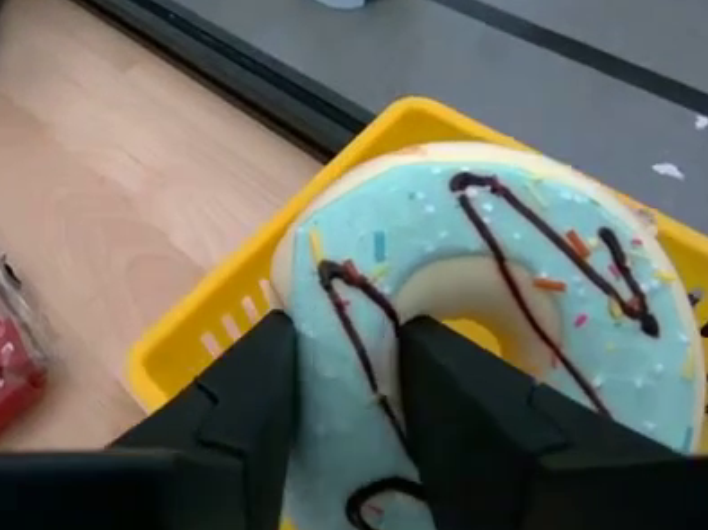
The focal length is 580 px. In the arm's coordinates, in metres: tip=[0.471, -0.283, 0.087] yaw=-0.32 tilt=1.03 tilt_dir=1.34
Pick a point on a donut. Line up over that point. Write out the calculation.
Donut: pixel (460, 230)
Spot straight below the gripper: (343, 331)
Gap right in the image ≈ 0.021 m
Gap up in the image ≈ 0.004 m
Image right, in the arm's axes = (cos(yaw), sin(yaw)) = (cos(-0.32), sin(-0.32)) = (0.949, -0.315)
Image up, in the arm's axes = (-sin(yaw), cos(yaw)) = (0.315, 0.949)
Move = gap right × image right + gap up × image up = 0.021 × (0.949, -0.315) + 0.004 × (0.315, 0.949) = (0.021, -0.003) m
Goal = tip + move = (0.471, -0.283) + (0.021, -0.003) = (0.492, -0.286) m
Distance to move = √(0.021² + (-0.003)²) = 0.021 m
Already lined up (within 0.02 m)? 0.021 ≥ 0.02, so no
